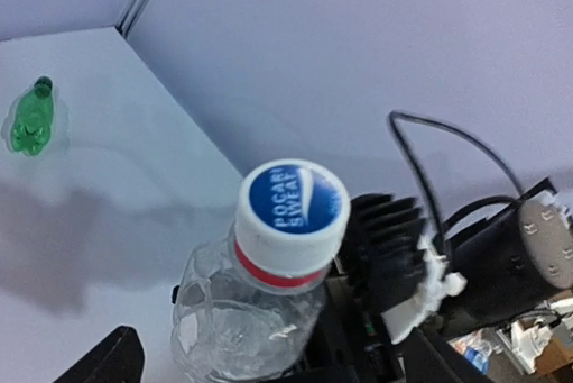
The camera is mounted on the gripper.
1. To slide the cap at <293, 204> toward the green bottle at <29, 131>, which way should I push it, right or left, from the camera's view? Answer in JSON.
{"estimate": "left"}
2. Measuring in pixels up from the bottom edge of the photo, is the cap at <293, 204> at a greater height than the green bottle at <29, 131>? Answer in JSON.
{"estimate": "no"}
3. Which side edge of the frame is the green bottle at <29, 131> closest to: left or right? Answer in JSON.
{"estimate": "left"}
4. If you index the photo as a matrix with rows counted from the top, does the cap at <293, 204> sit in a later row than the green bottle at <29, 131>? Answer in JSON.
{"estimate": "yes"}
